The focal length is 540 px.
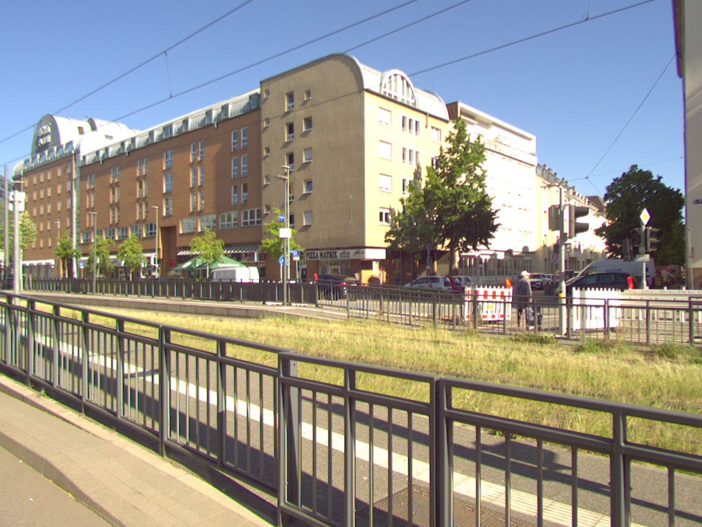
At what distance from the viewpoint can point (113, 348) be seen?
26.8 feet

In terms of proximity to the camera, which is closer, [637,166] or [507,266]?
[637,166]

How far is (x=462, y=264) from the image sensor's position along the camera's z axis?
6590 cm

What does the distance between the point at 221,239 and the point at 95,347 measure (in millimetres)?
49634

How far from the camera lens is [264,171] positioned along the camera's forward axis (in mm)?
51110

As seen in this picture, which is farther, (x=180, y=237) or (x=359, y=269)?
(x=180, y=237)

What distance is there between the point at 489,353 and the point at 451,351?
2.17 ft

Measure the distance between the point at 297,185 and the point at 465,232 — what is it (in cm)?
1547

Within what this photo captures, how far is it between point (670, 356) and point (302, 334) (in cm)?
778

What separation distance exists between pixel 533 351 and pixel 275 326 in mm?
7562

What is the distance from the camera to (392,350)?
32.6 feet

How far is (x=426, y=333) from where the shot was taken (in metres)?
12.5

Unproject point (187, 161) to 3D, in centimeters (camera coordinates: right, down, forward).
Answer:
(-1881, -1140, 6137)

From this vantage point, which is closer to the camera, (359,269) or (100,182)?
(359,269)

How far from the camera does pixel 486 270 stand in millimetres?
63770

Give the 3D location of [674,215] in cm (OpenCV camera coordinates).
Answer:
(3227, -467, 5374)

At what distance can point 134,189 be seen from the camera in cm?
6978

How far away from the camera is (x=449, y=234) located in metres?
45.0

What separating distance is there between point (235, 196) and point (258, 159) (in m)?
5.03

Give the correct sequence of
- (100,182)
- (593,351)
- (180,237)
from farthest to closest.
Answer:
(100,182)
(180,237)
(593,351)

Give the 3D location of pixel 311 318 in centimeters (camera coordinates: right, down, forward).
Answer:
(-114, 152, 1541)

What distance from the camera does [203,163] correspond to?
194 feet

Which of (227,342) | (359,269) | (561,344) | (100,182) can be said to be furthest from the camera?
(100,182)
